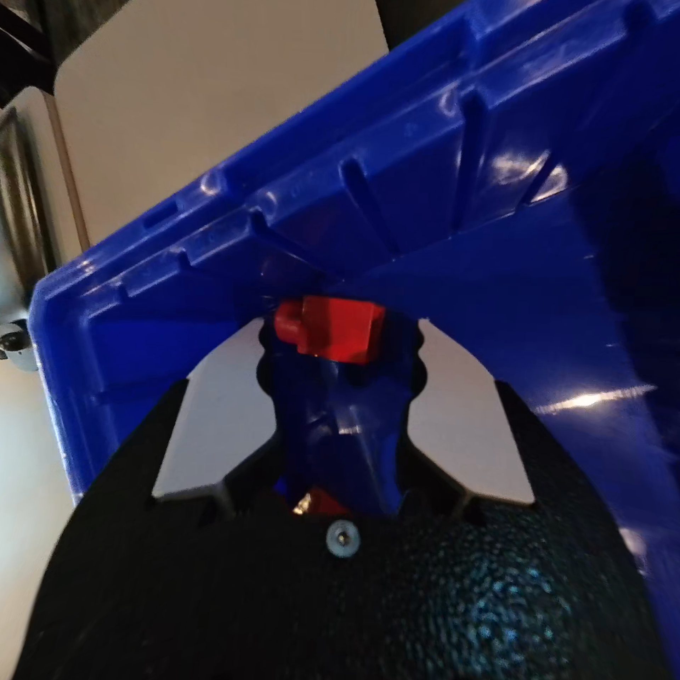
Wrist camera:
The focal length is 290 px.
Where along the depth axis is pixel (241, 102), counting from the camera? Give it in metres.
0.192 metres.

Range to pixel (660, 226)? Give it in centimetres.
12.7 centimetres.

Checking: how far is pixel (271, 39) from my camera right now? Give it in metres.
0.182 metres.

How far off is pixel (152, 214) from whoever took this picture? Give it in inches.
3.5 inches.

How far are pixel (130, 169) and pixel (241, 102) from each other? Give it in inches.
4.3 inches.

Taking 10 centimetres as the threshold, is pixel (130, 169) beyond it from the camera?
Yes.

